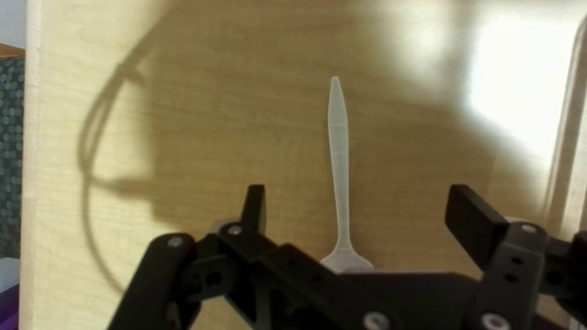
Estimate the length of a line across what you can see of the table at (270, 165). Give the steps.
True size: about 32.9 cm
Opposite edges: (24, 165), (550, 165)
Apparent size = 550 - 24 = 526 px
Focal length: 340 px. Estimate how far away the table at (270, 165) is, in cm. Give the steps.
Depth = focal length * true size / apparent size = 340 * 32.9 / 526 = 21.3 cm
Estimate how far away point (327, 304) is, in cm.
7.4
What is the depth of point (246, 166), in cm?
20.5
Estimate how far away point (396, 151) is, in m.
0.186
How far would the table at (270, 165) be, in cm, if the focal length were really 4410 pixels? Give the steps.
Depth = focal length * true size / apparent size = 4410 * 32.9 / 526 = 275.8 cm
